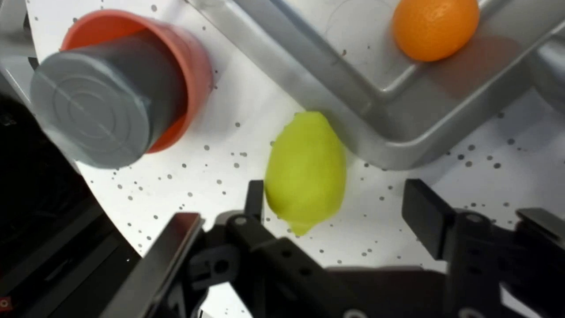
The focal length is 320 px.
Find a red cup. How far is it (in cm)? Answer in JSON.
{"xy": [194, 74], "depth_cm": 13.2}
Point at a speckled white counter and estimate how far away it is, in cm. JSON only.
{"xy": [176, 194], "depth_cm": 20.1}
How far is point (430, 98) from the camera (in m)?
0.167
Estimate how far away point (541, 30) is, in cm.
13.2
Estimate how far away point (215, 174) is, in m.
0.191
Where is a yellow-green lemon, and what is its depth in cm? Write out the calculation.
Location: (306, 169)
Endpoints: (266, 173), (345, 173)
Size in pixels = 345 - 266 = 79 px
Actual size: about 3.7 cm
Distance from the camera = focal length * actual size / size in pixels = 320 * 3.7 / 79 = 15.0 cm
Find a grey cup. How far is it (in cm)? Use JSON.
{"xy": [93, 105], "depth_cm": 10.9}
